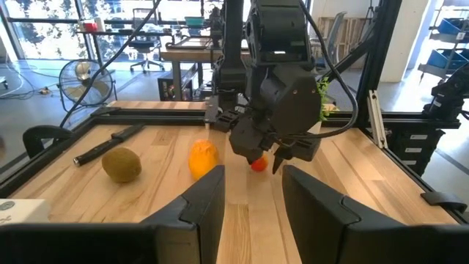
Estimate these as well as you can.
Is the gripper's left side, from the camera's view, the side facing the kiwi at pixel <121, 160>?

Yes

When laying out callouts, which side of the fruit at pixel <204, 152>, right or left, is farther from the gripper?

Left

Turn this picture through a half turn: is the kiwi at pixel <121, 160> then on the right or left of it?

Right

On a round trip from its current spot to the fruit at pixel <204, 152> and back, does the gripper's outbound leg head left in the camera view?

Yes

